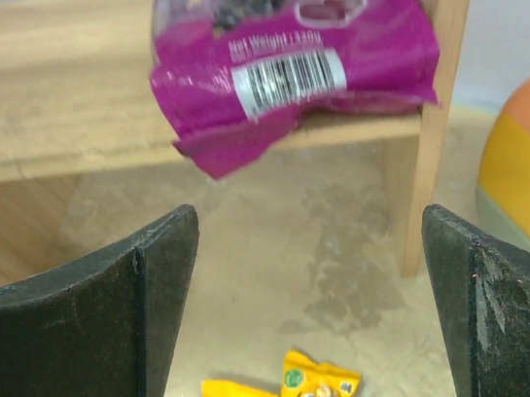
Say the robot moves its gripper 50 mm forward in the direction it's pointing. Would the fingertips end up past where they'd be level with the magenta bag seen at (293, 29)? nope
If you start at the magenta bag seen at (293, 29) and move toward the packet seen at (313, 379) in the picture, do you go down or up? down
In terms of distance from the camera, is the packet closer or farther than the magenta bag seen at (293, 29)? farther
